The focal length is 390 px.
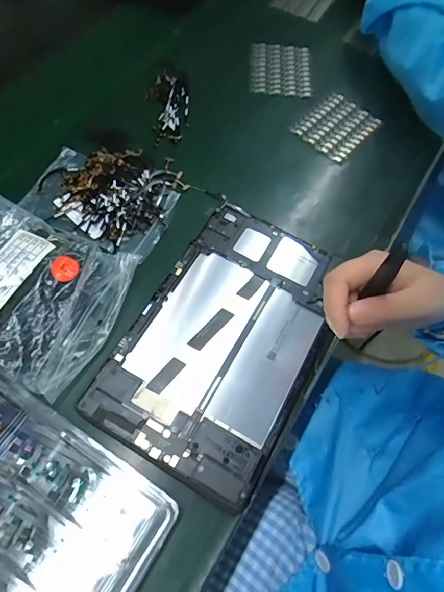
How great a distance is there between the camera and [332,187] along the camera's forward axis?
457 millimetres

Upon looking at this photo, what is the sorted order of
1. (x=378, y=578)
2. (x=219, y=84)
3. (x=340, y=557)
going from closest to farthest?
1. (x=378, y=578)
2. (x=340, y=557)
3. (x=219, y=84)

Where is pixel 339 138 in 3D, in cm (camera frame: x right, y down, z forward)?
(14.7, -19.7, 49.4)

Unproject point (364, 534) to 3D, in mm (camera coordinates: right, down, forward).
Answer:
(131, 219, 363)

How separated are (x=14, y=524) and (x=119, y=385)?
0.115m

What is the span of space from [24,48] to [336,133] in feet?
3.675

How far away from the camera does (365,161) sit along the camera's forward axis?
1.548ft

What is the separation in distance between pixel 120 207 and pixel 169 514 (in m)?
0.292

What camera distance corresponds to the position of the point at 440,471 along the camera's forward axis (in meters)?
0.328

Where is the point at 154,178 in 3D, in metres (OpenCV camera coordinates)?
(-0.074, -0.130, 0.437)

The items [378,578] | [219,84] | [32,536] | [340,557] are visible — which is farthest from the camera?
[219,84]

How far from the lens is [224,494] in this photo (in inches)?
11.36

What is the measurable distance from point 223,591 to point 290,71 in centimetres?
65.6

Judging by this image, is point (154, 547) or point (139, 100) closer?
point (154, 547)

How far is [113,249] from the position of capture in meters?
0.394

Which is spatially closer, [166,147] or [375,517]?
[375,517]

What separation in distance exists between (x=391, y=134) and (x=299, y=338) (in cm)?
32.0

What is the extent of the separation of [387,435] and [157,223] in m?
0.344

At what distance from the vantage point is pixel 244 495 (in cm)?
29.0

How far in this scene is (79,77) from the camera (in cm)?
63.3

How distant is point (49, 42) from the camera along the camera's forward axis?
1.140 meters

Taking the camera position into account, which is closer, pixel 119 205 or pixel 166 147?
pixel 119 205

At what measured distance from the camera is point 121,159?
0.449 m
